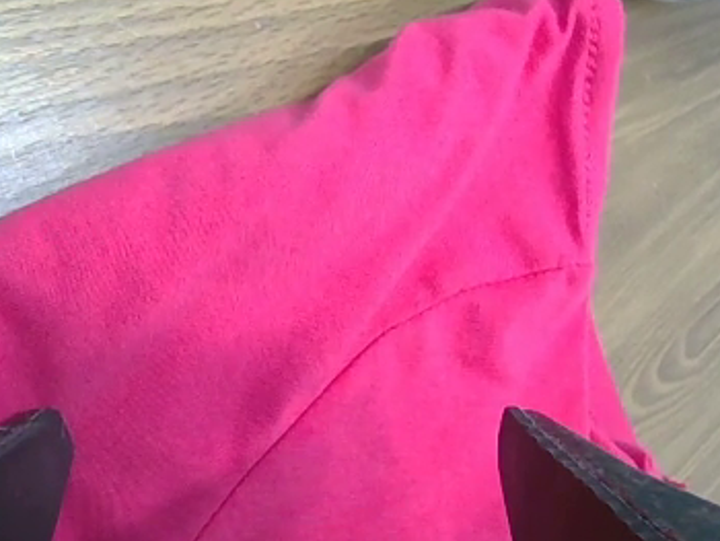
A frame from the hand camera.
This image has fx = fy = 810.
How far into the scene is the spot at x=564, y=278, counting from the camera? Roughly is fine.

23 cm

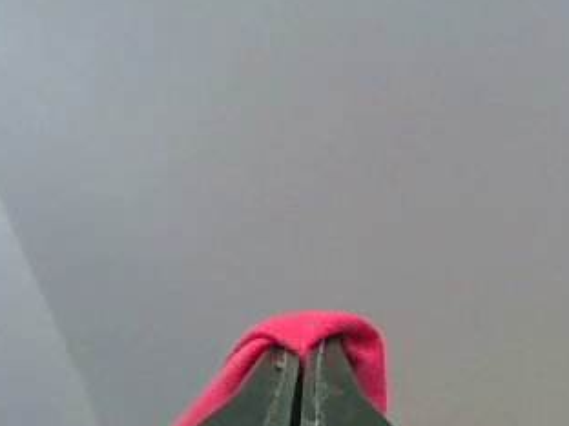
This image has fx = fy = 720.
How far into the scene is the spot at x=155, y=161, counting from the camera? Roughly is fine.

90 cm

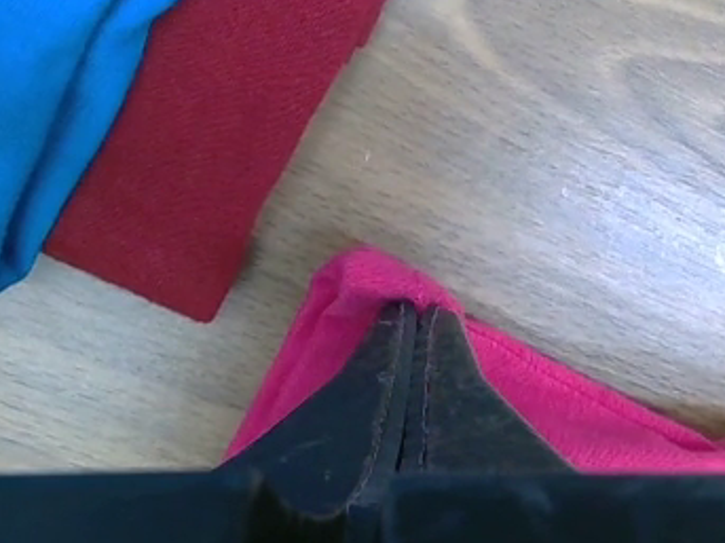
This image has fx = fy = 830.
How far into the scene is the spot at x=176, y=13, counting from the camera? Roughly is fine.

13 cm

